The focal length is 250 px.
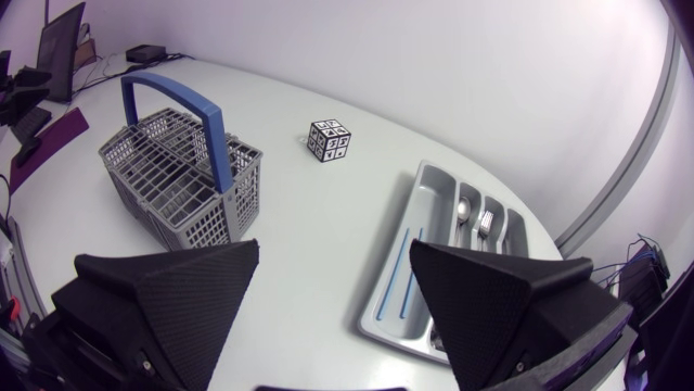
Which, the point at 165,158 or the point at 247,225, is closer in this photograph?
the point at 165,158

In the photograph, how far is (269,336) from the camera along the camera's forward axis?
244 mm

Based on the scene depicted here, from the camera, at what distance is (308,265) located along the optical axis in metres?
0.328

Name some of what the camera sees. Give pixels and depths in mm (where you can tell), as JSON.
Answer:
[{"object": "basket", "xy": [172, 178], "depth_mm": 242}, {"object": "tray", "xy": [393, 273]}, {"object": "fork", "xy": [487, 222], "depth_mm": 445}, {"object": "spoon", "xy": [464, 209], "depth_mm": 453}]

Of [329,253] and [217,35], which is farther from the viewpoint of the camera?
[217,35]

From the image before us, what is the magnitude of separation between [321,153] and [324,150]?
0.040 feet

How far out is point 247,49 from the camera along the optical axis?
74.4 centimetres

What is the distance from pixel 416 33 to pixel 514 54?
27.8cm

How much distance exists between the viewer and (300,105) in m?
0.659

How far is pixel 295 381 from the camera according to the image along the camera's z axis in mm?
209

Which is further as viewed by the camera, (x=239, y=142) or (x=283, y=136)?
(x=283, y=136)

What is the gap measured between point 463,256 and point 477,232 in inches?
17.79

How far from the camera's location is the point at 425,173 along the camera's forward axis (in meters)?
0.487

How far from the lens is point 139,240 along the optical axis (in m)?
0.275

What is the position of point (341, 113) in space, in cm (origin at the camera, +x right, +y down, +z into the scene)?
(1.1, -19.4, 67.2)

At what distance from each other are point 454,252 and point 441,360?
10.41 inches

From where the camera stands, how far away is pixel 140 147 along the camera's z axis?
0.832 feet

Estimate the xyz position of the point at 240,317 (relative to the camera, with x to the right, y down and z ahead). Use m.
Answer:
(-0.117, 0.163, 0.251)
